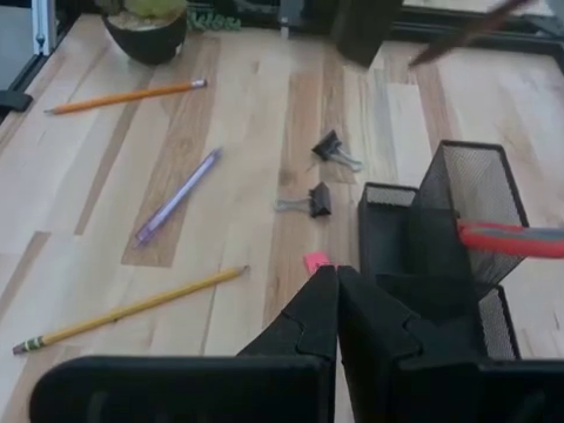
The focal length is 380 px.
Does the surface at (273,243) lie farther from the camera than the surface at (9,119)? no
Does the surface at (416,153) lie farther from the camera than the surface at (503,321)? yes
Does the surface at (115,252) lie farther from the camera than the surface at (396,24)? no
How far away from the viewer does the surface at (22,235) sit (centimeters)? 36.5cm.
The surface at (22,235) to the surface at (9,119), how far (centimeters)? They're about 17.2cm apart.
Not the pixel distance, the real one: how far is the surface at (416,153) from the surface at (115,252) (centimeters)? ~34.0cm
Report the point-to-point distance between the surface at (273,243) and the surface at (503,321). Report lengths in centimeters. Roughly 20.5cm in a straight line.
